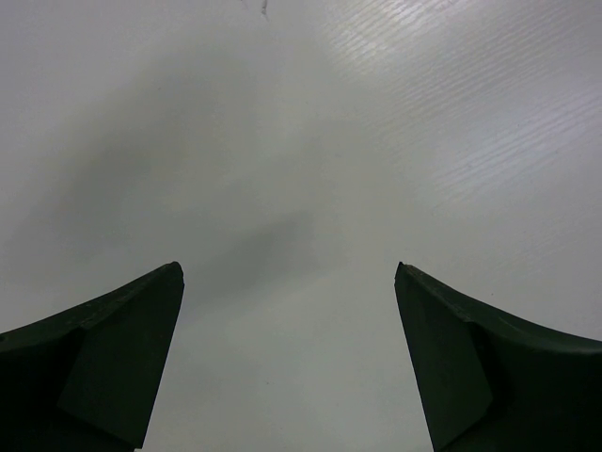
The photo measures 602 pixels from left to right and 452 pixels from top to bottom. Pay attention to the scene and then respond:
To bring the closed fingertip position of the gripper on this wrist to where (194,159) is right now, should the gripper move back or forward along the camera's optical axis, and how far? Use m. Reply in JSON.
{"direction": "forward", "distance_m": 0.085}

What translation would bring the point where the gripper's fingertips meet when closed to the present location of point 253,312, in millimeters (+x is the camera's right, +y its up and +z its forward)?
(-33, -47, 135)

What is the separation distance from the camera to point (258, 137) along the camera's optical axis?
0.752ft

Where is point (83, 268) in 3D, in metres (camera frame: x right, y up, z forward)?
(-0.160, -0.031, 0.264)

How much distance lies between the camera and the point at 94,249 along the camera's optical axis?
257mm

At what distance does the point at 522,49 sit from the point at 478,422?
0.216 m

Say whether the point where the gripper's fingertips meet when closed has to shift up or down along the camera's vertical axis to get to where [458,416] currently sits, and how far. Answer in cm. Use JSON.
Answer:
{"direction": "down", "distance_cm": 2.9}

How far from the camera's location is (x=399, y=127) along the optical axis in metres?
0.229

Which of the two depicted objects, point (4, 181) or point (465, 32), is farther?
point (4, 181)

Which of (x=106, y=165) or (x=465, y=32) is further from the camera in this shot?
(x=106, y=165)

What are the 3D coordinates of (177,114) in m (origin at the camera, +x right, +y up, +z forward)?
(-0.077, 0.068, 0.222)

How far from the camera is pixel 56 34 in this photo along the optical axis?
7.98 inches

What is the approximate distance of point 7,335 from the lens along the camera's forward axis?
0.260 ft

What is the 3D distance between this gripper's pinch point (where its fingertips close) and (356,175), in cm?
11.3

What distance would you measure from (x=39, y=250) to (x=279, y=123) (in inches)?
7.54

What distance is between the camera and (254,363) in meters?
0.306

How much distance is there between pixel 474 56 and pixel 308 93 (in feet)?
0.325

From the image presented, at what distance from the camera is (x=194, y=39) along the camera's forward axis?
0.676 ft

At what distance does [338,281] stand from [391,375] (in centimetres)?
10.9

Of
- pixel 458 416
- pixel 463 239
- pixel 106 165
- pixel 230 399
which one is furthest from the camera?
pixel 230 399

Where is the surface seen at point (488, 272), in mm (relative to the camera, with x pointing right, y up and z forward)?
(138, -35, 275)

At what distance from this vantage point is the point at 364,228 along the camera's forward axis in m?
0.257

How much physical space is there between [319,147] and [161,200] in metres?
0.110

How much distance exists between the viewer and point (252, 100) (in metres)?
0.220

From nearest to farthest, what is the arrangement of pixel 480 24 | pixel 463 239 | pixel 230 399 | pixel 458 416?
pixel 458 416 < pixel 480 24 < pixel 463 239 < pixel 230 399

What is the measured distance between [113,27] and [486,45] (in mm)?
212

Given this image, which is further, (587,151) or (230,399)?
(230,399)
